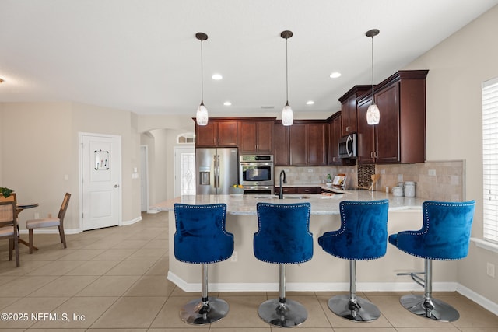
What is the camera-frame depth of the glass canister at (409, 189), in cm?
304.7
